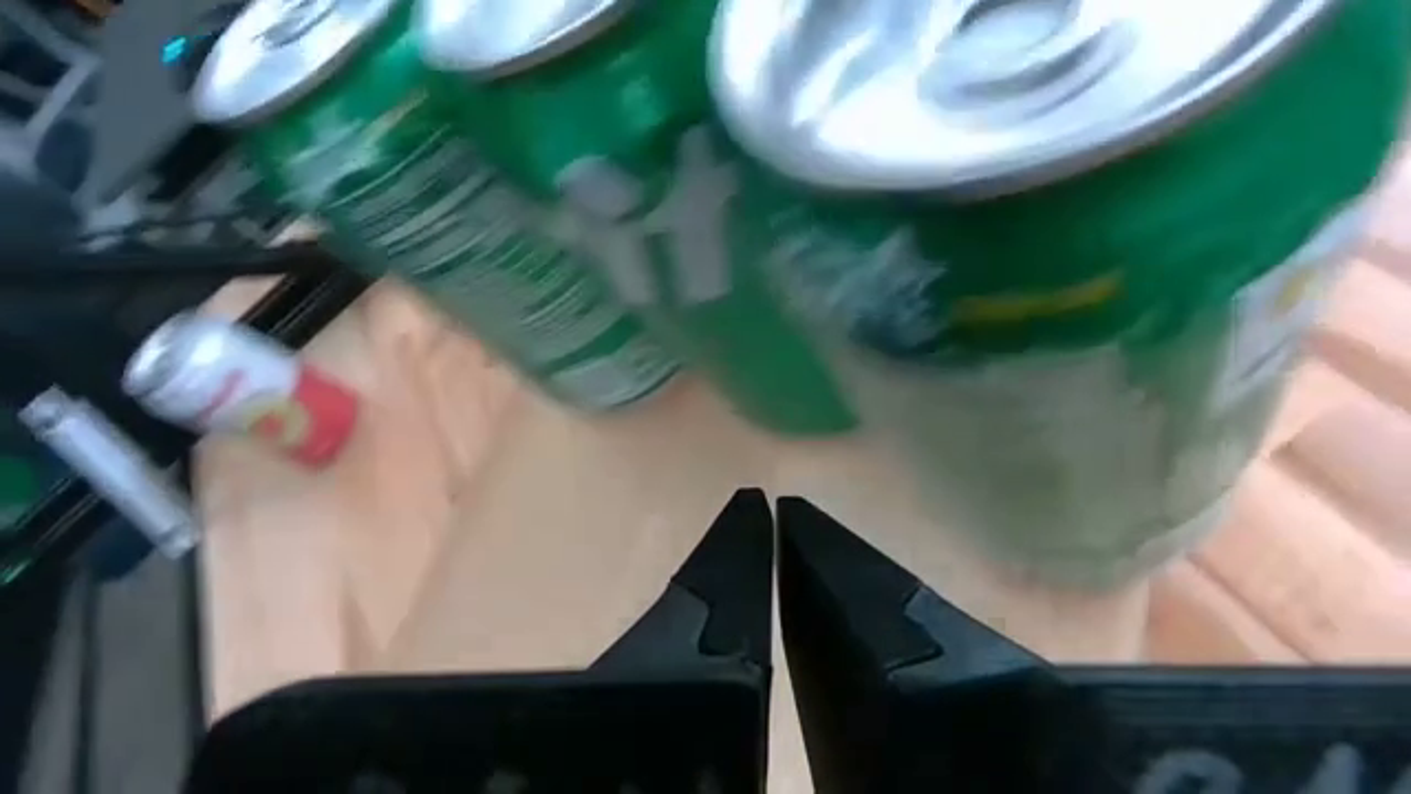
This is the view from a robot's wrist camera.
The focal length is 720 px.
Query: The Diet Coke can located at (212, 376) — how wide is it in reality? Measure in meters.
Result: About 0.065 m.
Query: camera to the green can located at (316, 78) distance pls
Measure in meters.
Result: Estimated at 0.121 m.
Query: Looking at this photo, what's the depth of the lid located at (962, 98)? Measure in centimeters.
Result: Approximately 5.8 cm.
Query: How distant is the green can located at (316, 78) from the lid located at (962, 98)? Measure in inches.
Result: Best guess: 4.5 in.
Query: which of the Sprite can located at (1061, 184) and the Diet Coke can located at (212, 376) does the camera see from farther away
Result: My answer is the Diet Coke can.
